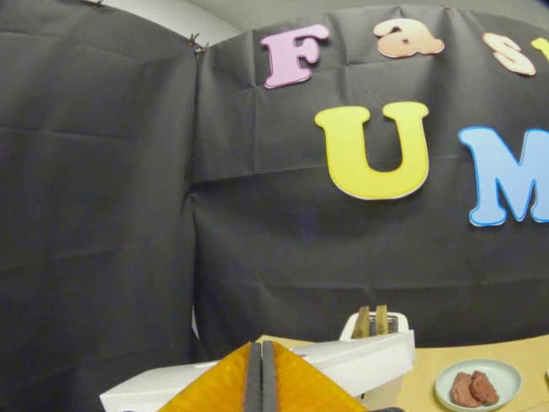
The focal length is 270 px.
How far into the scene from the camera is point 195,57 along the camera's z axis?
1241mm

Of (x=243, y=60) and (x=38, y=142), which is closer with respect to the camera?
(x=38, y=142)

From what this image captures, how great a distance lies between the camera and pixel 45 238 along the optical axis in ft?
1.735

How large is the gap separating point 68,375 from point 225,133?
1146mm

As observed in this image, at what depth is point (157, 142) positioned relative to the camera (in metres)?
0.952

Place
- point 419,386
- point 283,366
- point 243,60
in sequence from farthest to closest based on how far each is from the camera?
1. point 243,60
2. point 419,386
3. point 283,366

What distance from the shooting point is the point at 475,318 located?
1.806ft

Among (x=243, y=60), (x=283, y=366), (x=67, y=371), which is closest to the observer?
(x=283, y=366)

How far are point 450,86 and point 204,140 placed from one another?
97.4 centimetres

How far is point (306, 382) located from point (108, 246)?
0.829 meters

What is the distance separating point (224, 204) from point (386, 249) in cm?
59.0

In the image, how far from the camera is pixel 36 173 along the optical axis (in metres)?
0.515

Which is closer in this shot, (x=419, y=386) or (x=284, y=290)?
(x=419, y=386)

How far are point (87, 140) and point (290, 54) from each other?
84.0 cm

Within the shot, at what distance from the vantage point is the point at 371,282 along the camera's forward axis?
708 mm

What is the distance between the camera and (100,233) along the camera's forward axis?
0.697m

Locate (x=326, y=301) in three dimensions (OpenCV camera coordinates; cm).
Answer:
(16.2, 32.5, 76.1)

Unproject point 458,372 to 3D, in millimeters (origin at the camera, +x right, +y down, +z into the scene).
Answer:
(443, 419, 394)

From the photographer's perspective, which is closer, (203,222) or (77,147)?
(77,147)

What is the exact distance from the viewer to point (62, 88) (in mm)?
574

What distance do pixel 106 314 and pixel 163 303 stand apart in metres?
0.243

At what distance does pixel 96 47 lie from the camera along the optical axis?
67.2 cm

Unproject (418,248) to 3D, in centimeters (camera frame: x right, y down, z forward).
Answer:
(39.9, 12.3, 66.1)
